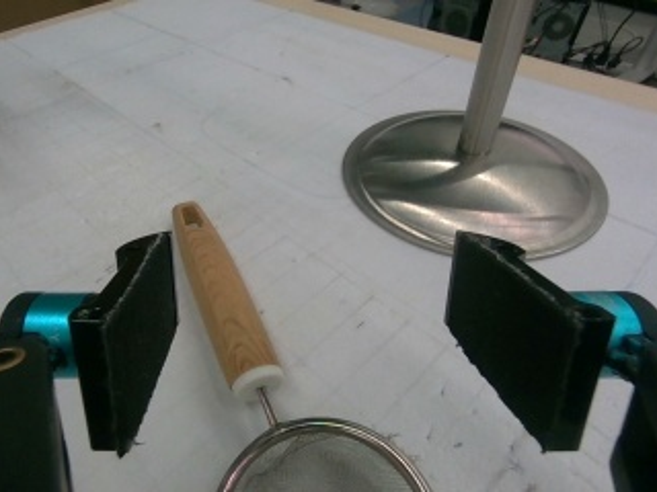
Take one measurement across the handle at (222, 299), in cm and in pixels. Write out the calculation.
Actual size ≈ 2.2 cm
Endpoints: (200, 309), (248, 289)
Size in pixels = √((248 - 200)² + (309 - 289)²) = 52 px
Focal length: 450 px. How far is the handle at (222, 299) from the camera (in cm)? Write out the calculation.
Distance from the camera = focal length × actual size / size in pixels = 450 × 2.2 / 52 = 19.0 cm
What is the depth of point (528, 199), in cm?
23.7
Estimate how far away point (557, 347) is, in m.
0.067
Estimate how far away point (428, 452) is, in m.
0.158
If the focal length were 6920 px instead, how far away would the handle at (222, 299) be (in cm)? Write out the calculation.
Distance from the camera = focal length × actual size / size in pixels = 6920 × 2.2 / 52 = 292.8 cm
